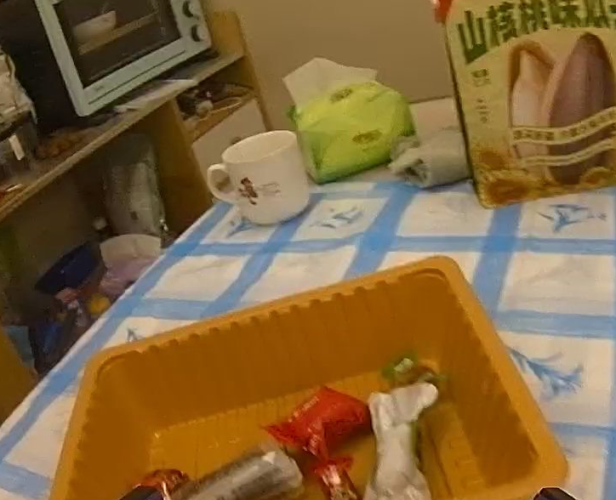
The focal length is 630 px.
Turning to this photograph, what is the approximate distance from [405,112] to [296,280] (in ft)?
0.94

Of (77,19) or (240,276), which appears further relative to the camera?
(77,19)

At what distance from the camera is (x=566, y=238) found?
533 millimetres

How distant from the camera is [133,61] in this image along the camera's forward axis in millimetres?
1300

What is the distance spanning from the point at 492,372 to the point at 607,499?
0.323 ft

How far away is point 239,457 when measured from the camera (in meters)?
0.38

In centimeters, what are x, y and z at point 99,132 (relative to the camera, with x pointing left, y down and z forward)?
(39.2, -23.0, 114.9)

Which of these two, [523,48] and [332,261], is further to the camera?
[332,261]

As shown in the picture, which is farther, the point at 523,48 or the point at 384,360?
the point at 523,48

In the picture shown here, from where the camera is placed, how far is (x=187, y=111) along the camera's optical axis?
1.40 metres

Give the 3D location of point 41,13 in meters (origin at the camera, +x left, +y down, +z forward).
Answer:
(0.506, -0.464, 1.083)

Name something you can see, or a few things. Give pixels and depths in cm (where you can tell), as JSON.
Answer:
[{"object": "orange plastic tray", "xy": [265, 313], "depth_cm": 43.6}, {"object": "dark clear-wrapped bar", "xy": [236, 487]}, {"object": "large sunflower-seed bag", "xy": [550, 71], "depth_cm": 53.8}, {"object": "red packet", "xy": [321, 419], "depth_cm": 37.8}, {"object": "silver packet", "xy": [397, 457], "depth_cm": 34.3}]

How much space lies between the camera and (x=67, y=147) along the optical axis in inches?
44.06

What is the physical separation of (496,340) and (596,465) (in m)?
0.10

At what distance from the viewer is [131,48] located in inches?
50.58

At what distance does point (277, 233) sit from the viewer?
68.4 centimetres

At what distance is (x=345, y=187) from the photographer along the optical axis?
0.74 metres

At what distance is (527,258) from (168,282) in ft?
1.16
